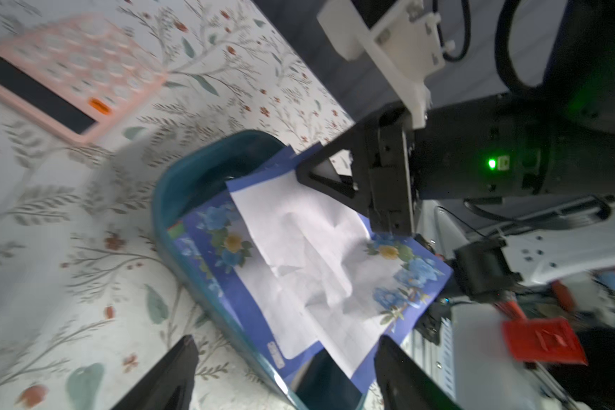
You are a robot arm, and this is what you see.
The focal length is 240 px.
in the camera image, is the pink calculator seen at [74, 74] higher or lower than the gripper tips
Higher.
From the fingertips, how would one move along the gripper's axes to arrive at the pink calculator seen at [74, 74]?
Left by 18.3 cm / up by 9.5 cm / forward by 17.2 cm.
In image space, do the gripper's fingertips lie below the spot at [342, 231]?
Yes.
